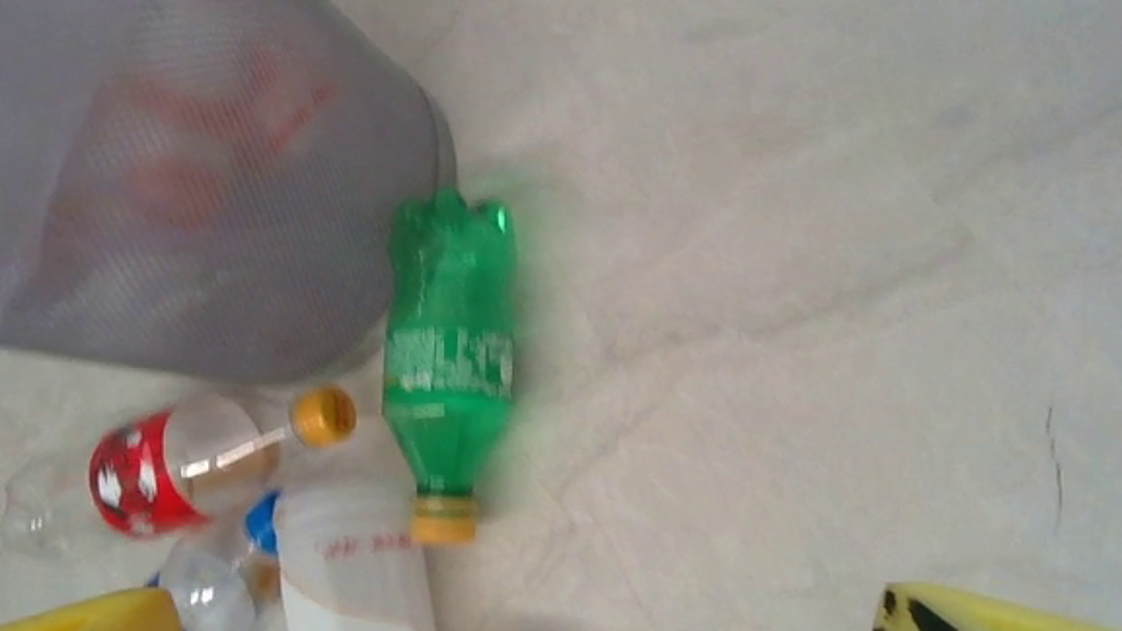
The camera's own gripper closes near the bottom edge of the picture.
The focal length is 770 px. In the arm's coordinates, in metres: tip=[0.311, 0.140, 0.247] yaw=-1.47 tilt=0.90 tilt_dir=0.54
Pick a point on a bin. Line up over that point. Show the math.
Bin: at (191, 121)
Spot straight below the gripper: (823, 605)
Error right in the image ≈ -0.171 m
Error up in the image ≈ 0.170 m
Image right, in the arm's axes = (cos(yaw), sin(yaw)) = (cos(-1.47), sin(-1.47)) = (0.101, -0.995)
Image up, in the arm's axes = (-sin(yaw), cos(yaw)) = (0.995, 0.101)
Move = error right × image right + error up × image up = -0.171 × (0.101, -0.995) + 0.170 × (0.995, 0.101) = (0.152, 0.187) m
Target = tip + move = (0.311, 0.140) + (0.152, 0.187) = (0.463, 0.327) m
Length of the move = √(0.152² + 0.187²) = 0.241 m
Already lined up (within 0.02 m)? 0.241 ≥ 0.02, so no
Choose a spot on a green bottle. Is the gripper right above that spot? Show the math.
Green bottle: at (448, 345)
Spot straight below the gripper: (823, 605)
Error right in the image ≈ -0.133 m
Error up in the image ≈ 0.110 m
Image right, in the arm's axes = (cos(yaw), sin(yaw)) = (cos(-1.47), sin(-1.47)) = (0.101, -0.995)
Image up, in the arm's axes = (-sin(yaw), cos(yaw)) = (0.995, 0.101)
Move = error right × image right + error up × image up = -0.133 × (0.101, -0.995) + 0.110 × (0.995, 0.101) = (0.096, 0.143) m
Target = tip + move = (0.311, 0.140) + (0.096, 0.143) = (0.407, 0.283) m
Length of the move = √(0.096² + 0.143²) = 0.172 m
Lined up (within 0.02 m)? 0.172 ≥ 0.02, so no
